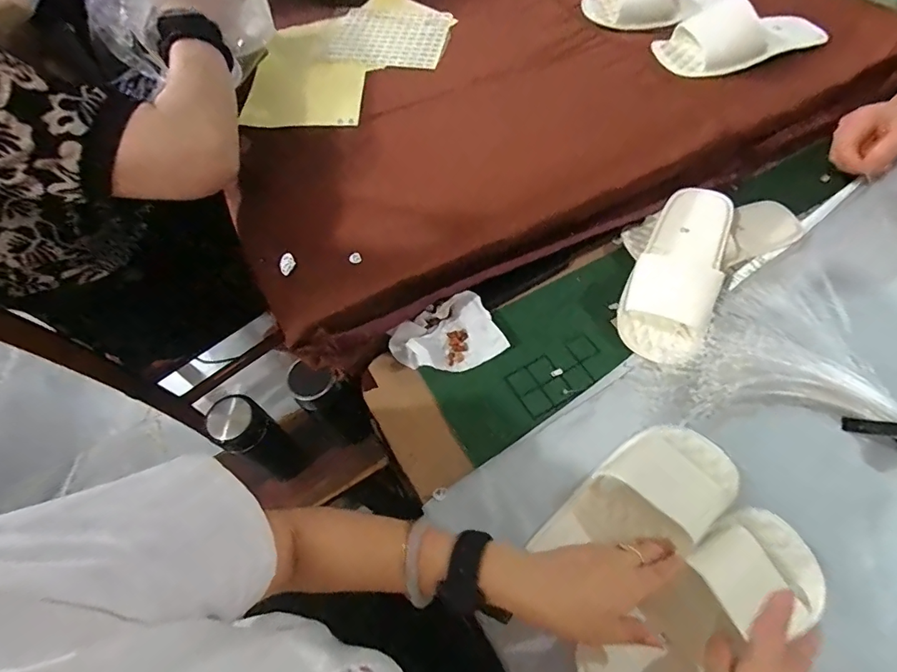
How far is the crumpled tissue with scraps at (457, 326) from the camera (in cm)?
53.2
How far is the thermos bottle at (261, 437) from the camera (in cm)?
60.8
